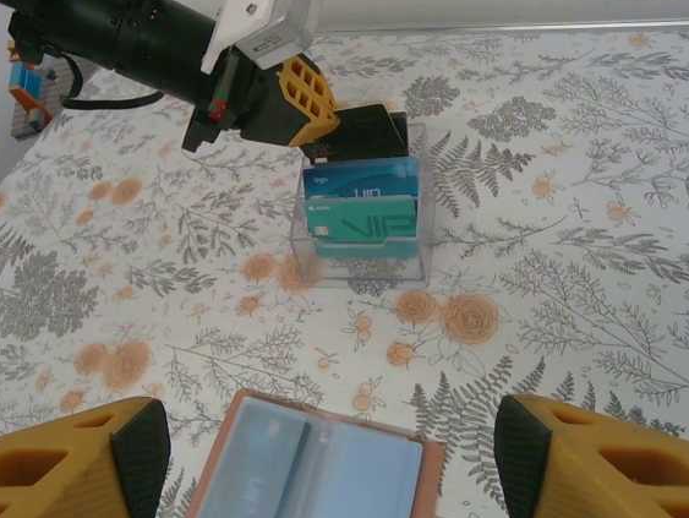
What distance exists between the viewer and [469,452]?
0.311 meters

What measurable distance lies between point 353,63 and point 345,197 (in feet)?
0.828

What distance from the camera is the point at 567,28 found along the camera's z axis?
0.490m

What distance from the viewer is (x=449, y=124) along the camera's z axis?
464 millimetres

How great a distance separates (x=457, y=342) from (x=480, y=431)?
0.206 ft

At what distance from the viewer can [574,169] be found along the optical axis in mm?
400

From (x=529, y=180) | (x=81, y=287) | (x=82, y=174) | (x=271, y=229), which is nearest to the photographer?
(x=529, y=180)

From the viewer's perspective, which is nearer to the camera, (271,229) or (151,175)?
(271,229)

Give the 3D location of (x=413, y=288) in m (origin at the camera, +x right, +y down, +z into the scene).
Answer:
(0.053, 0.023, 0.382)

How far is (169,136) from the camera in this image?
57.9 cm

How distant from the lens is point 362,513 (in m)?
0.304

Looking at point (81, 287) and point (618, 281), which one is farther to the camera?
point (81, 287)

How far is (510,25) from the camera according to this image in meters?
0.522

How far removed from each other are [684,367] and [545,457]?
0.955ft

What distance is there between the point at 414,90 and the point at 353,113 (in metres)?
0.179

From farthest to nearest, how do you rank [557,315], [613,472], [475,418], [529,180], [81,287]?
1. [81,287]
2. [529,180]
3. [557,315]
4. [475,418]
5. [613,472]

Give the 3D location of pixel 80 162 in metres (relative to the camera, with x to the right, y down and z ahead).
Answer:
(-0.341, -0.124, 0.603)

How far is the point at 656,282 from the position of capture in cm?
33.5

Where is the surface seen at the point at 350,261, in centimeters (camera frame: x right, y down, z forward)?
(0.5, 0.2, 40.7)

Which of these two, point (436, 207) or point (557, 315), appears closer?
point (557, 315)

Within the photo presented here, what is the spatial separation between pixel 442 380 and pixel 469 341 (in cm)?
3.5

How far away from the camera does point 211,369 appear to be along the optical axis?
39.3 centimetres

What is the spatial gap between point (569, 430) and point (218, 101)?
0.265m
